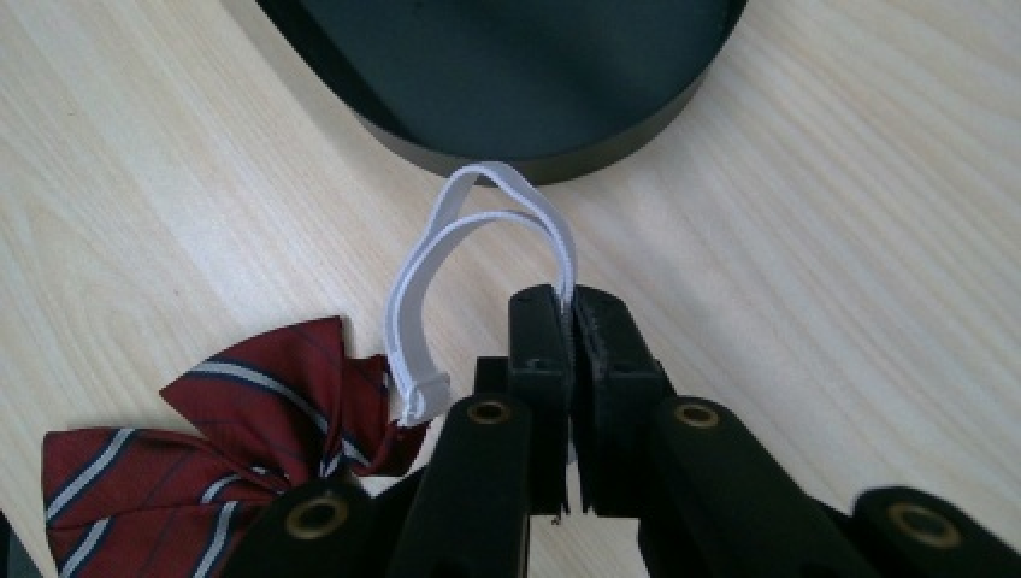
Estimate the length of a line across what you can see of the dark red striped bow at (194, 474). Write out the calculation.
Actual size: about 12.0 cm
Edges: (51, 543), (384, 385)
Size in the image = sqrt((384 - 51)^2 + (543 - 385)^2) = 369 px
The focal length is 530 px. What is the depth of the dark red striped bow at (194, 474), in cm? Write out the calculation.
Depth = focal length * actual size / size in the image = 530 * 12.0 / 369 = 17.2 cm
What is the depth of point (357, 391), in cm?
17.6
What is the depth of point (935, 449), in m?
0.167
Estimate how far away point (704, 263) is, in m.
0.177
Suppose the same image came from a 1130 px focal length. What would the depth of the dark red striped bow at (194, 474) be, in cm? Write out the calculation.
Depth = focal length * actual size / size in the image = 1130 * 12.0 / 369 = 36.7 cm
